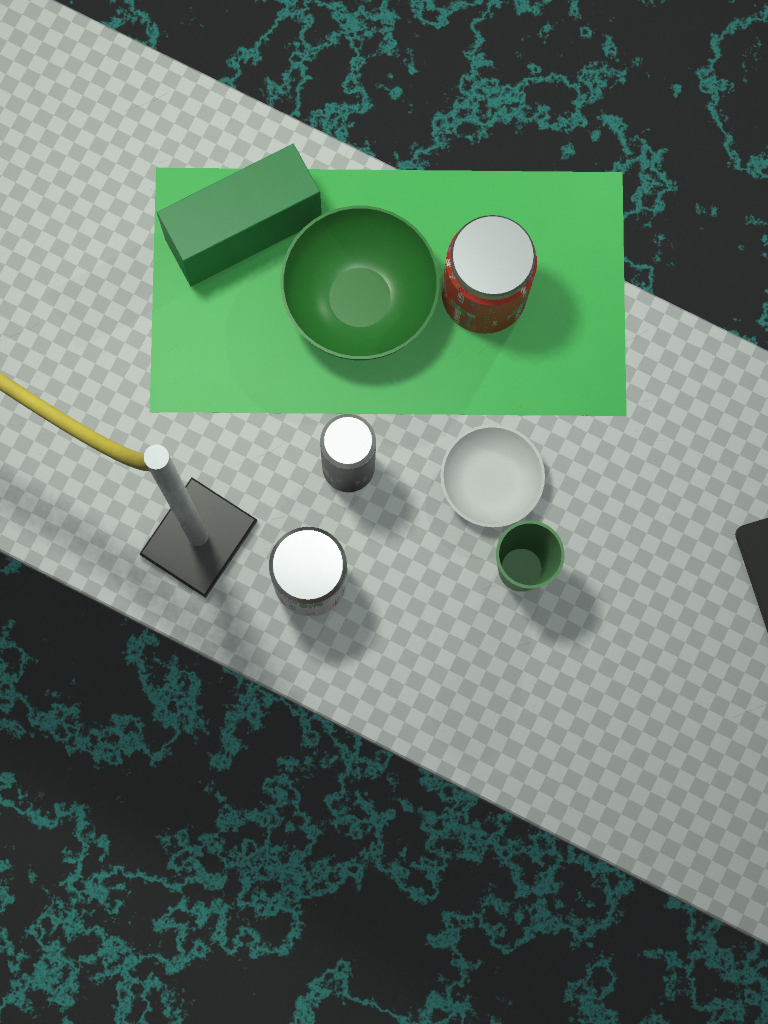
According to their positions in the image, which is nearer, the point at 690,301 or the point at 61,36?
the point at 61,36

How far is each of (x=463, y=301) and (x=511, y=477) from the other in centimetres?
18.9

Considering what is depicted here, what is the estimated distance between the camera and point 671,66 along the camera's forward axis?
9.180 feet

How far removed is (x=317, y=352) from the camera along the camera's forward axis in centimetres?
195.8

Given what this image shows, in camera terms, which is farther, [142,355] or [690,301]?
[690,301]

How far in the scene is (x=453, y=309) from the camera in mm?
1924

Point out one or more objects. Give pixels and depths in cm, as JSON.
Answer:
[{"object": "block", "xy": [241, 214], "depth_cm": 188.7}, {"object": "bowl", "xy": [360, 282], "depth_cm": 196.6}]

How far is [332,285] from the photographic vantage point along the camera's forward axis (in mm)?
1965

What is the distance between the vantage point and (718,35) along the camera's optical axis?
2.807 m

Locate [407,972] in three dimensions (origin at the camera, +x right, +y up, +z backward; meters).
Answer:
(0.032, -0.619, -2.578)

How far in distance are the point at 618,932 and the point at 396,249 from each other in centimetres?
109.3

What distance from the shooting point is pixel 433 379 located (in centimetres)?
195.5

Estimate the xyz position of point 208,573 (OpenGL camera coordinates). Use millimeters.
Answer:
(-174, -61, -1903)

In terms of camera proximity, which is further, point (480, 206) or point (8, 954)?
point (8, 954)

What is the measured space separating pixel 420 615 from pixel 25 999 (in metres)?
0.995

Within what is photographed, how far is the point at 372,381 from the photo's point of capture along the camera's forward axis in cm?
195.3

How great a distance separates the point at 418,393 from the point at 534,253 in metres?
0.201

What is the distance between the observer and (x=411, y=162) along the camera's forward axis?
276.8 cm
